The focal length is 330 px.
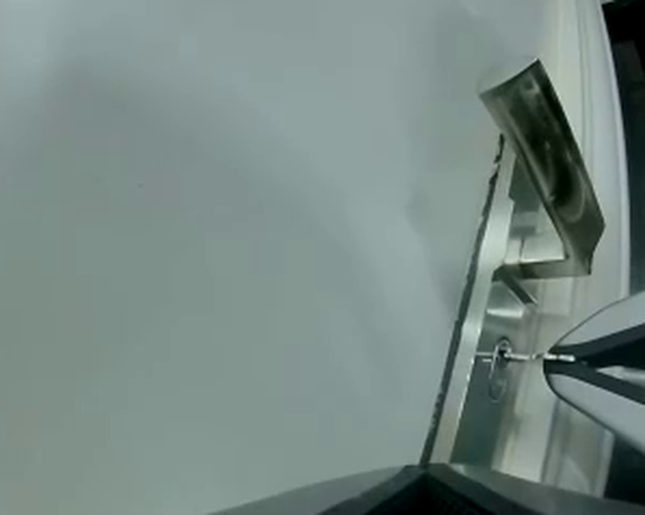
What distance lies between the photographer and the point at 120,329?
8.7cm

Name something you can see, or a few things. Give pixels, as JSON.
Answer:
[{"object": "thin key", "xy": [548, 358]}]

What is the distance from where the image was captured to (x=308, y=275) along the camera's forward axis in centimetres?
12.0

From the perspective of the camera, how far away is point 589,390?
4.27 inches

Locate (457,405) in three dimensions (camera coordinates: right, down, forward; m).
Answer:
(0.065, 0.075, 0.143)

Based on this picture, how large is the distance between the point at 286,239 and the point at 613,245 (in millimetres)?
309

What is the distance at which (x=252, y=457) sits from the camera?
0.098 m

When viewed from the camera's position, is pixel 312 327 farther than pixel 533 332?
No

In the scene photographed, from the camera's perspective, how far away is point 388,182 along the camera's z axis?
0.147m

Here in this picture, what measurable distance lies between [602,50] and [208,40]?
0.625 metres

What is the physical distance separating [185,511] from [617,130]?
539 millimetres

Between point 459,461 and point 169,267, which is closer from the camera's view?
point 169,267

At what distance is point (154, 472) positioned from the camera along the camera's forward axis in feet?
0.273

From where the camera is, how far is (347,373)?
0.123 m

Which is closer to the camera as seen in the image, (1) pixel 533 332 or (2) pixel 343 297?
(2) pixel 343 297

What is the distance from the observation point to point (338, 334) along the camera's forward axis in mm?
123

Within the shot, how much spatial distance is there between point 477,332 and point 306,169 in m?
0.117

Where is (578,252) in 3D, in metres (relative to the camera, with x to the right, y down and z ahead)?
(0.135, -0.007, 0.141)
